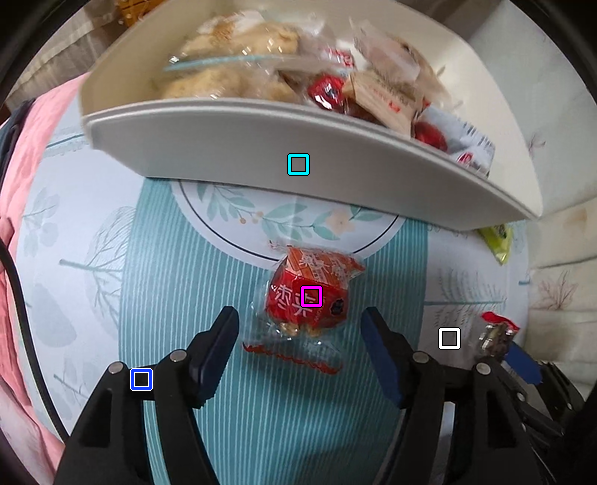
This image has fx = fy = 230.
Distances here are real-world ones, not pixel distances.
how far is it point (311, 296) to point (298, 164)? 66 mm.
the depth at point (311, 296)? 114 mm.
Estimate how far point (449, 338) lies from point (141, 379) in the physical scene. 218 mm.
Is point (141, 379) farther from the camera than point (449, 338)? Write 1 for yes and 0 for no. 0
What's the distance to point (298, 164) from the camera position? 109 mm.
